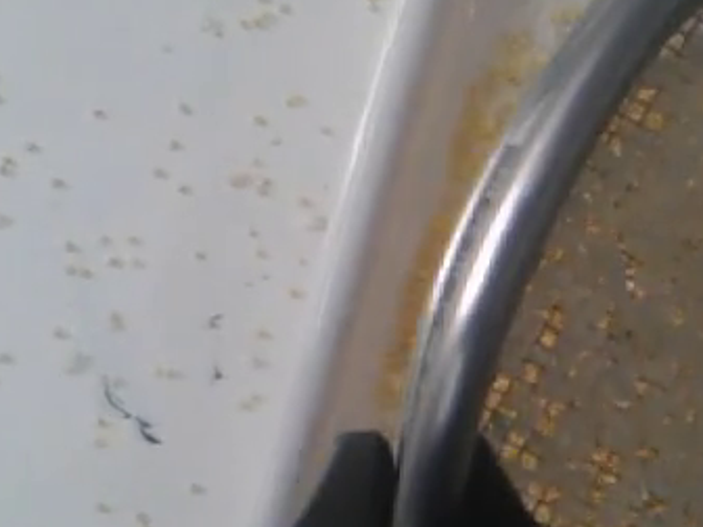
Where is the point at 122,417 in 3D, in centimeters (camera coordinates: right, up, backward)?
(-4.1, -2.7, -18.6)

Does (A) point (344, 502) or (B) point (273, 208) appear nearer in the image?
(A) point (344, 502)

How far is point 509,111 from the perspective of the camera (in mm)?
182

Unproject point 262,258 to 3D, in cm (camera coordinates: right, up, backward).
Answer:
(-1.6, 0.1, -18.5)

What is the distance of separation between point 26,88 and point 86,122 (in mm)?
11

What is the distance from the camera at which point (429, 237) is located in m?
0.184

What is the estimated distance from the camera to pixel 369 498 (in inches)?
3.89

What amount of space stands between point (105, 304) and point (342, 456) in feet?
0.284

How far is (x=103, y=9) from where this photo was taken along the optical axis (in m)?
0.179

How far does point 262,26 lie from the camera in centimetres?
18.1

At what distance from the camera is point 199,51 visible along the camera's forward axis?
181mm

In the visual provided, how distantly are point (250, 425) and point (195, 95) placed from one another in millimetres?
60

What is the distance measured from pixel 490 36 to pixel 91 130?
0.072 metres

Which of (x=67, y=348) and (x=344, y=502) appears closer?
(x=344, y=502)

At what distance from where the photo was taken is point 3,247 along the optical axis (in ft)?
0.596

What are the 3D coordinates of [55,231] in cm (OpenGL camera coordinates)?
(-5.1, 0.6, -18.2)

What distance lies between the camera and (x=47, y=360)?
184mm

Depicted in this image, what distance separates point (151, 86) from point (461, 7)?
56 mm

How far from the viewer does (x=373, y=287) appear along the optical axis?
0.603 ft

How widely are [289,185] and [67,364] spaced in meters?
0.050

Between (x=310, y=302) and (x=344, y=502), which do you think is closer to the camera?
(x=344, y=502)
